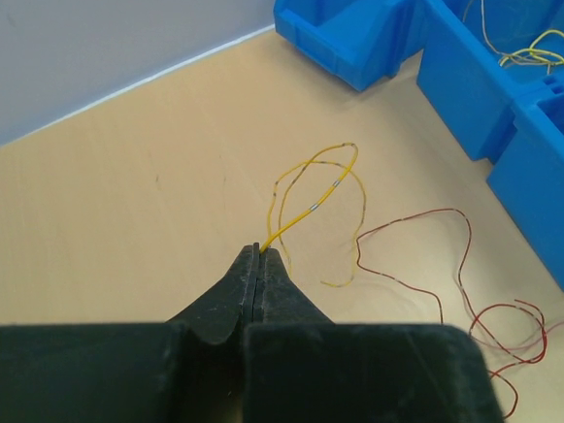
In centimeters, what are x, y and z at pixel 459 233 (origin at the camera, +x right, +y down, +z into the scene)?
(17.2, 2.1, 36.9)

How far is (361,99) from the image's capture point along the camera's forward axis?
0.458m

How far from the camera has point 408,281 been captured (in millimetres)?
351

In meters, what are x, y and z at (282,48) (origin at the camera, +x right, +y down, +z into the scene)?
(0.000, -0.220, 0.513)

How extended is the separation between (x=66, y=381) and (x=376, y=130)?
17.17 inches

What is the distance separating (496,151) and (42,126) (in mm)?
544

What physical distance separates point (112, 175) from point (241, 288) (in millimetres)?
394

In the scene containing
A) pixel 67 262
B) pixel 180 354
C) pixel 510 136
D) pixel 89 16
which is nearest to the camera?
pixel 180 354

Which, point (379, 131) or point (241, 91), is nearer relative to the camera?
point (379, 131)

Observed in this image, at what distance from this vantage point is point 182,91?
1.616 feet

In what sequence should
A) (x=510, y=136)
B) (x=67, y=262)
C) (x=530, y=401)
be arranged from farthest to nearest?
(x=67, y=262)
(x=510, y=136)
(x=530, y=401)

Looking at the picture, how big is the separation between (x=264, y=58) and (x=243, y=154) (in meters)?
0.159

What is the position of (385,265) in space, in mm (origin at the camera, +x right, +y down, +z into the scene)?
(98, 51, 360)

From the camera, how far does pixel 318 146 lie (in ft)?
1.415

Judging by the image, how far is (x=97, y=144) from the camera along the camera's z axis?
1.525 ft

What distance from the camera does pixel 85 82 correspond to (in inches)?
18.75

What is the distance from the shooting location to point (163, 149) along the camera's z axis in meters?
0.451

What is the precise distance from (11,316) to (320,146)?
366 mm

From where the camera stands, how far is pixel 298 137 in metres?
0.441

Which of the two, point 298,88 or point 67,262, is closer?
point 67,262

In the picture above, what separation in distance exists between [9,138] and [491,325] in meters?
0.589

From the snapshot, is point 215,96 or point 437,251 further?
point 215,96

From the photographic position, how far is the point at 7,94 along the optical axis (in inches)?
17.37
